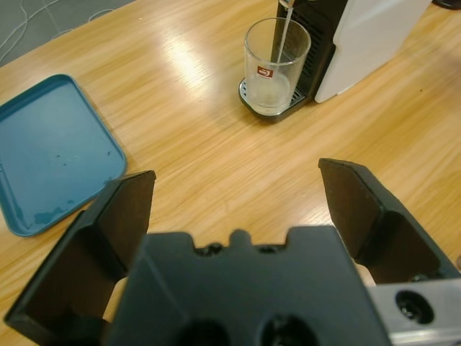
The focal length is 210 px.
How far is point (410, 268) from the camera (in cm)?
6.6
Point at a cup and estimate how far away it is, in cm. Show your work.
Position in the image: (277, 42)
Edges: (244, 56), (300, 75)
Span in the image = √((300 − 244)² + (75 − 56)²) = 59 px
Actual span ≈ 6.9 cm
Distance from the camera = focal length × actual span / span in the image = 210 × 6.9 / 59 = 24.6 cm
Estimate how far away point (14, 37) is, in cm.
149.2
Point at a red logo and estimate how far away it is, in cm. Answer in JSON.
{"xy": [264, 72], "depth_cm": 23.8}
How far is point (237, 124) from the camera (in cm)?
32.6
